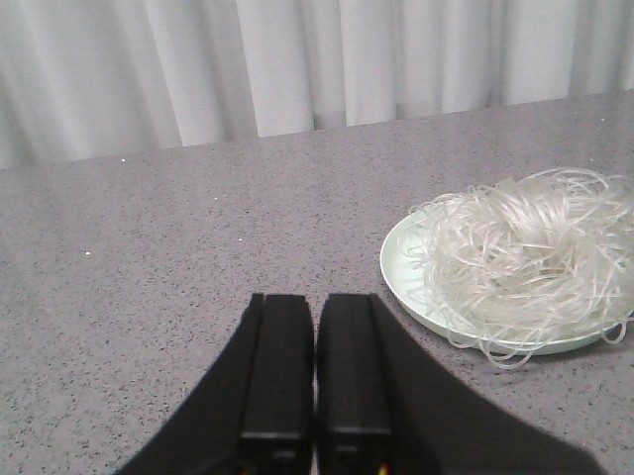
Now determine: the spot at pixel column 603, row 298 or the spot at pixel column 271, row 105, which is farther from the camera?

the spot at pixel column 271, row 105

Of the spot at pixel column 615, row 253 and the spot at pixel column 373, row 230, which one is farther from the camera?

the spot at pixel column 373, row 230

Order the spot at pixel column 317, row 213 and the spot at pixel column 265, row 449 by distance to the camera: which is closest?

the spot at pixel column 265, row 449

Depth to the spot at pixel column 253, row 384, please. (in centimeters) A rough figure will do.

around 8 centimetres

distance the spot at pixel column 253, row 384 and the spot at pixel column 373, row 230
(in centimeters) A rough figure will do.

around 39 centimetres

Kindly provide the distance between the spot at pixel column 317, row 213 and the spot at pixel column 271, row 105. (in centimeters) A rough figure will do.

around 26 centimetres

Could you work out the distance between the spot at pixel column 615, row 253 and the spot at pixel column 603, row 298? (in centimeters) A rough figure will do.

around 3 centimetres

